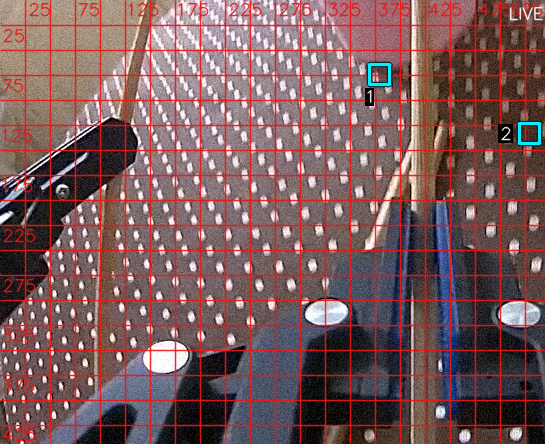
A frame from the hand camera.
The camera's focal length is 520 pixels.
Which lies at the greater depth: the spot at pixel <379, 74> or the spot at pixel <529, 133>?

spot at pixel <379, 74>

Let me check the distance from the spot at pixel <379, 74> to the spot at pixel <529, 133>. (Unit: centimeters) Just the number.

9.1

